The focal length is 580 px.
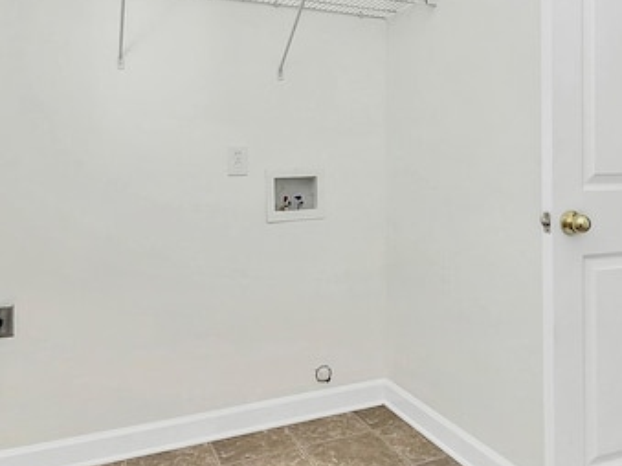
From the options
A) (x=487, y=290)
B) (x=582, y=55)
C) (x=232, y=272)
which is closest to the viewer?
(x=582, y=55)

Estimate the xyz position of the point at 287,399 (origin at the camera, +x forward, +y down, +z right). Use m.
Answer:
(2.52, 0.68, -0.09)

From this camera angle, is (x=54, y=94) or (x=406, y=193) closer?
(x=54, y=94)

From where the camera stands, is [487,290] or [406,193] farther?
[406,193]

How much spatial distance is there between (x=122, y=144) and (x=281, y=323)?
0.96 m

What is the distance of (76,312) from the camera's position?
7.16 ft

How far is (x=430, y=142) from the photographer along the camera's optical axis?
228 cm

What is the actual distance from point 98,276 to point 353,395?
119 centimetres

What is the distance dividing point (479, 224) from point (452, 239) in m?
0.18

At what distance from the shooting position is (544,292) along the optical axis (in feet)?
5.10

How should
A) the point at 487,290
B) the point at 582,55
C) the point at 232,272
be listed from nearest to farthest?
1. the point at 582,55
2. the point at 487,290
3. the point at 232,272

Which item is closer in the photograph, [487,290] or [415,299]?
[487,290]

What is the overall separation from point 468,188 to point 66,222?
1.44m

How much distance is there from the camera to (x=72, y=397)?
2.21 meters

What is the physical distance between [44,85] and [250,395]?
1417 millimetres

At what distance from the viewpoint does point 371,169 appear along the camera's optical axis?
2.60 m

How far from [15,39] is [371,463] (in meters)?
1.94

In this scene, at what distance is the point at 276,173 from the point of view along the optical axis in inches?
94.5

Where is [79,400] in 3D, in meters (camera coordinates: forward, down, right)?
(2.22, 0.59, -0.82)

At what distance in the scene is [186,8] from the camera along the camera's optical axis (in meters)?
2.19

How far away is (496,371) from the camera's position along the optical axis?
1.99m

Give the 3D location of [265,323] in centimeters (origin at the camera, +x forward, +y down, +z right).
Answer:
(246, 36, -18)

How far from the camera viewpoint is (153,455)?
230cm
